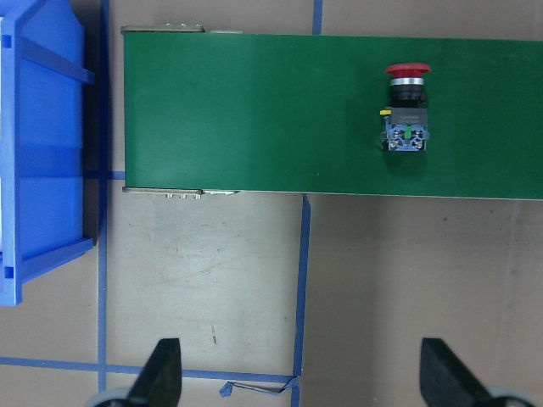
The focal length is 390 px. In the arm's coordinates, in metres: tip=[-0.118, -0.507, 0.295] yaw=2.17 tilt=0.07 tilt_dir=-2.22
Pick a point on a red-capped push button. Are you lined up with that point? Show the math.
Red-capped push button: at (413, 69)
Going straight down, the gripper lands at: (292, 241)
Gap right in the image ≈ 0.112 m
Gap up in the image ≈ 0.169 m
Image right, in the arm's axes = (cos(yaw), sin(yaw)) = (cos(2.17), sin(2.17)) = (-0.564, 0.826)
Image up, in the arm's axes = (-sin(yaw), cos(yaw)) = (-0.826, -0.564)
Move = gap right × image right + gap up × image up = 0.112 × (-0.564, 0.826) + 0.169 × (-0.826, -0.564) = (-0.203, -0.003) m
Goal = tip + move = (-0.118, -0.507) + (-0.203, -0.003) = (-0.321, -0.510) m
Length of the move = √((-0.203)² + (-0.003)²) = 0.203 m
Lined up (within 0.02 m)? 0.203 ≥ 0.02, so no
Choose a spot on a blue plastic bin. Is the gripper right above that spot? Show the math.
Blue plastic bin: at (44, 76)
Going straight down, the gripper lands at: (292, 241)
Gap right in the image ≈ -0.229 m
Gap up in the image ≈ 0.172 m
Image right, in the arm's axes = (cos(yaw), sin(yaw)) = (cos(2.17), sin(2.17)) = (-0.564, 0.826)
Image up, in the arm's axes = (-sin(yaw), cos(yaw)) = (-0.826, -0.564)
Move = gap right × image right + gap up × image up = -0.229 × (-0.564, 0.826) + 0.172 × (-0.826, -0.564) = (-0.013, -0.286) m
Goal = tip + move = (-0.118, -0.507) + (-0.013, -0.286) = (-0.131, -0.793) m
Length of the move = √((-0.013)² + (-0.286)²) = 0.286 m
Lined up (within 0.02 m)? 0.286 ≥ 0.02, so no
